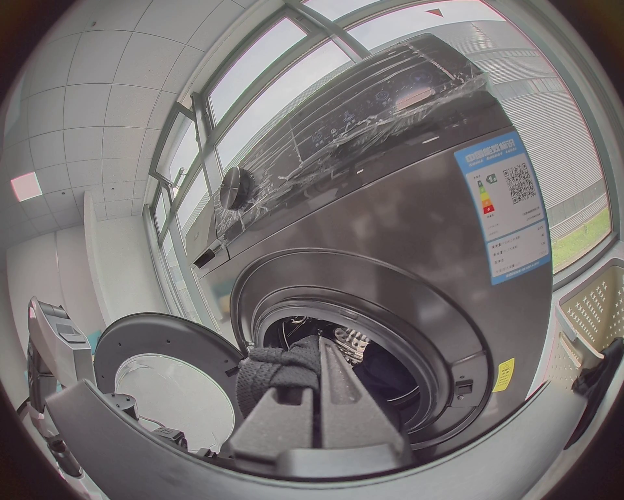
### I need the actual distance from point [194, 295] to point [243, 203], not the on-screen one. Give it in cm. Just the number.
263.5

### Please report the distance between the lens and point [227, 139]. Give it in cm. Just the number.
128.3

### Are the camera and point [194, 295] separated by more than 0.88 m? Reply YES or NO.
YES

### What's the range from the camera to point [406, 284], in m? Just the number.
0.136

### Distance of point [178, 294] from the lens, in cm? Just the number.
276.0

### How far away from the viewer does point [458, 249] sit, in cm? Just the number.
10.5

